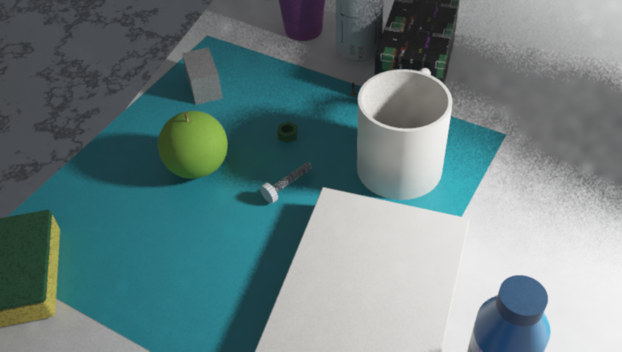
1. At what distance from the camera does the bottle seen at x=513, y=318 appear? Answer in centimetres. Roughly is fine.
about 42 centimetres
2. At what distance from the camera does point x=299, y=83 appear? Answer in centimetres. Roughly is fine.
about 76 centimetres
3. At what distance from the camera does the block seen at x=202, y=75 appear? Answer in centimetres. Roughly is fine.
about 72 centimetres
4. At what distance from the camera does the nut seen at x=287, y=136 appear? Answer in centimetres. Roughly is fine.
about 69 centimetres
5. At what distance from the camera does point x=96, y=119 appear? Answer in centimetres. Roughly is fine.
about 169 centimetres
